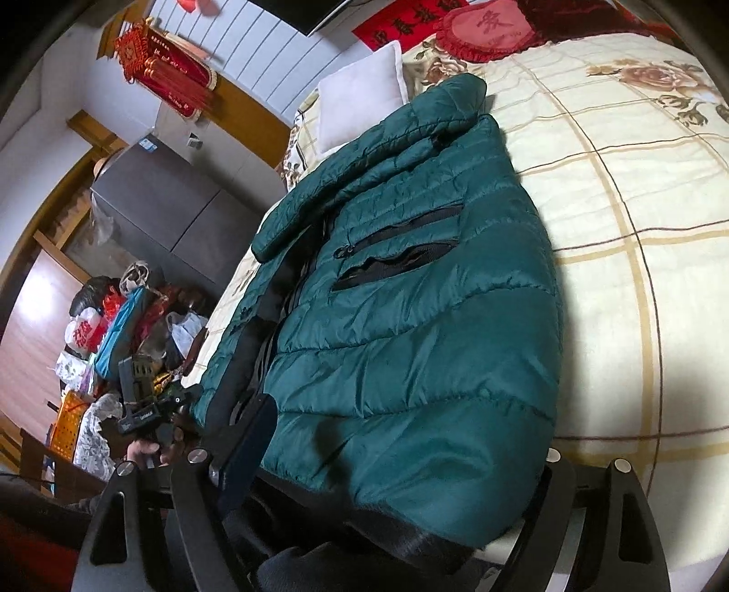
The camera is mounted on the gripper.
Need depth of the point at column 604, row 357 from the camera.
8.3 centimeters.
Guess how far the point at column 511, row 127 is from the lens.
21.6 centimeters.
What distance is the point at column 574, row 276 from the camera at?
10.9 centimeters.
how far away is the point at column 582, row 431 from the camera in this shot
7.7 centimeters.
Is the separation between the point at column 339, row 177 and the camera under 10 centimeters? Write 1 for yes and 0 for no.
0
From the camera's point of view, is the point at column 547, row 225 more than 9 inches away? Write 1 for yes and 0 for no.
0
